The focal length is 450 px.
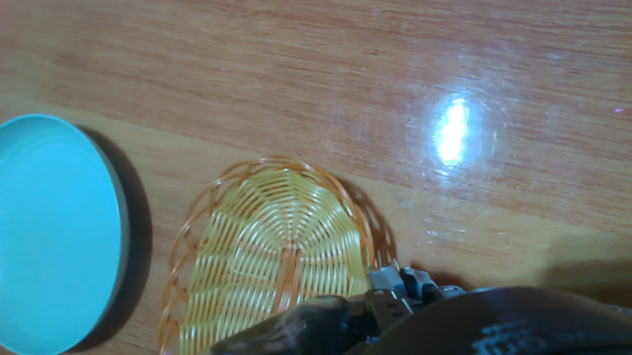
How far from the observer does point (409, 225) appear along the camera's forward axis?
0.936 ft

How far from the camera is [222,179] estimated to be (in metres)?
0.291

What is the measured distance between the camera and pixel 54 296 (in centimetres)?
38.9

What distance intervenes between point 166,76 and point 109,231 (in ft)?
0.446

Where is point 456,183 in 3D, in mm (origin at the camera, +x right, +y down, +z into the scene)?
(83, 2, 275)

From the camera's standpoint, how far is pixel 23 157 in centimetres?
40.3

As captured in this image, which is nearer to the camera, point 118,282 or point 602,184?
point 602,184

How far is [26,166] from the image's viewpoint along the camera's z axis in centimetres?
40.4

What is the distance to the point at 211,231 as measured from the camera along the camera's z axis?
0.309 m

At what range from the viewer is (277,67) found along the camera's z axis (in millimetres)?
323

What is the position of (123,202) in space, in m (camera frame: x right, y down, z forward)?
(-0.150, 0.017, 0.339)

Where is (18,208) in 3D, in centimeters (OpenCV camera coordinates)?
(-27.7, 2.6, 40.8)

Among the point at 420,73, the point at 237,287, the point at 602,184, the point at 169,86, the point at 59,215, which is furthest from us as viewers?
the point at 59,215

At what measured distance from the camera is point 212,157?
34.1 centimetres

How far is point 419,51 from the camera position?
28.6cm

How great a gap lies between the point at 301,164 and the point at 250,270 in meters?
0.094

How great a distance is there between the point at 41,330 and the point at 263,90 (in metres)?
0.283

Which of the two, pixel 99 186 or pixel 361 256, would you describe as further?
pixel 99 186

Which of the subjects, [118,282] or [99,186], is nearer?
[118,282]

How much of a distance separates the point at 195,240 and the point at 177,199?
59 millimetres

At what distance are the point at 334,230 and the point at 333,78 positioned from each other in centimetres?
10.4

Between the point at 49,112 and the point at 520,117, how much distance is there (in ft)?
1.283

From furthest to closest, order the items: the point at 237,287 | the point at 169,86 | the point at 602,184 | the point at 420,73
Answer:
the point at 169,86 > the point at 237,287 > the point at 420,73 > the point at 602,184
